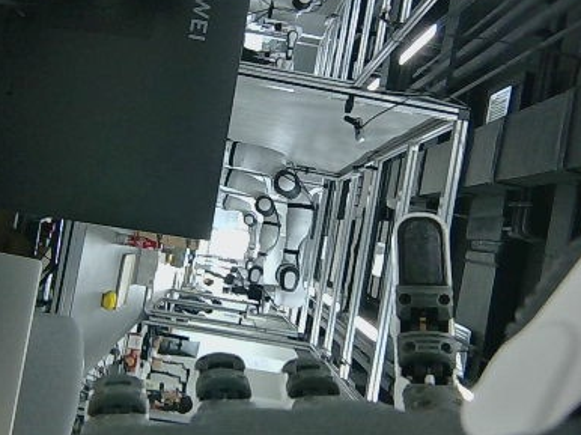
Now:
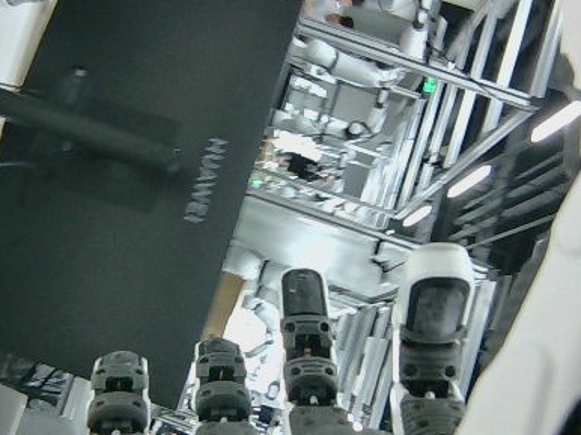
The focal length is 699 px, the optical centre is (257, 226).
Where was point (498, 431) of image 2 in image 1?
on the gripper
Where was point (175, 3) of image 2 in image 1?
out of view
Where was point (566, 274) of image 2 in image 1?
on the gripper
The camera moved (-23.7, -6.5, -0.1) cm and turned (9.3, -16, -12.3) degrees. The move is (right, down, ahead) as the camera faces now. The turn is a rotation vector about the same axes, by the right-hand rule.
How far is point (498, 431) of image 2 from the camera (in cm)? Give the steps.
Same point in image 1: it moves with the camera, so can't triangulate
Depth ≈ 7.9 cm
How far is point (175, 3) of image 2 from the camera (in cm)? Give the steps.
Same point in image 1: out of view, so can't triangulate
Depth ≈ 79.2 cm
